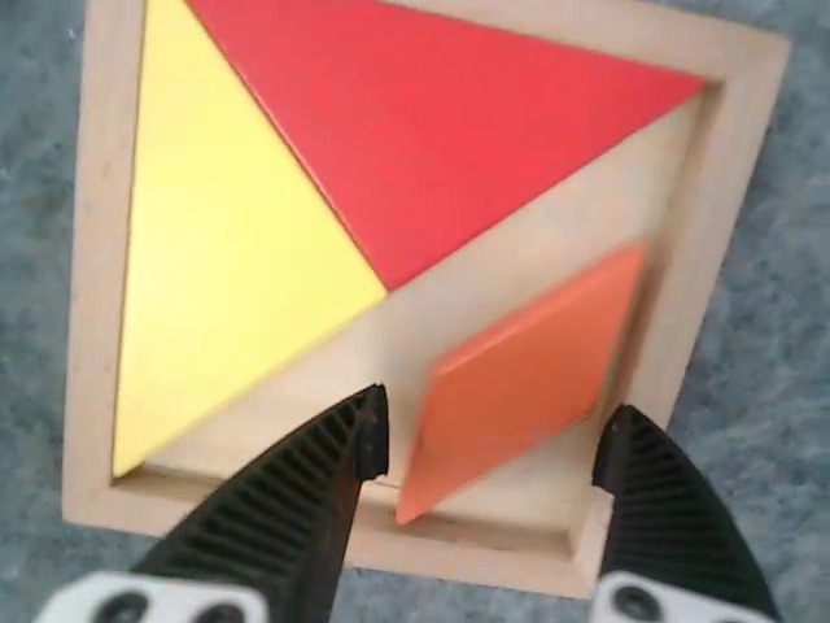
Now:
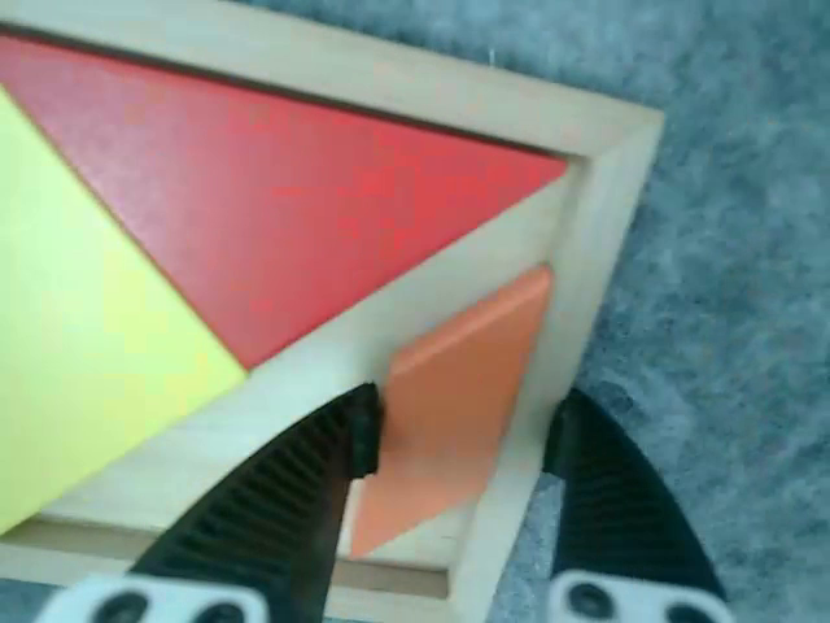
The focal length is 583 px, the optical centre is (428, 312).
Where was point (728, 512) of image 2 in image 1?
[780, 419]
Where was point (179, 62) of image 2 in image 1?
out of view
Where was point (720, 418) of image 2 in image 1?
[756, 311]
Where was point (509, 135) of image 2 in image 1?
[507, 23]
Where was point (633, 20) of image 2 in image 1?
out of view
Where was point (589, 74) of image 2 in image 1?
out of view
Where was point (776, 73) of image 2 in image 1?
out of view
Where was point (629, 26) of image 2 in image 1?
out of view
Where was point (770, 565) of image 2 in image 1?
out of view
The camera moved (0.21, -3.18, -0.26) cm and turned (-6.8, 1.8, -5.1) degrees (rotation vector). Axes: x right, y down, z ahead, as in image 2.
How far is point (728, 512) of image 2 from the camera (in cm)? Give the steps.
Match in image 1: (780, 419)
Lens distortion: small
Corrected for the turn = (780, 419) rotated by (6.8, -1.8, 5.1) degrees = (742, 376)
Parallax in y = 376 − 512 = -136 px
Pixels from centre = 376 − 312 = 64 px
Depth = (focal length × move down − pixels from centre × move ahead) / parallax = (583 × (-3.18) − 64 × (-0.26)) / (-136) = (-1853.94 − (-16.64)) / (-136) = -1837.3 / (-136) = 13.5 cm
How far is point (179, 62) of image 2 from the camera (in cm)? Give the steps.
Match in image 1: out of view, so can't triangulate
Depth ≈ 9.7 cm
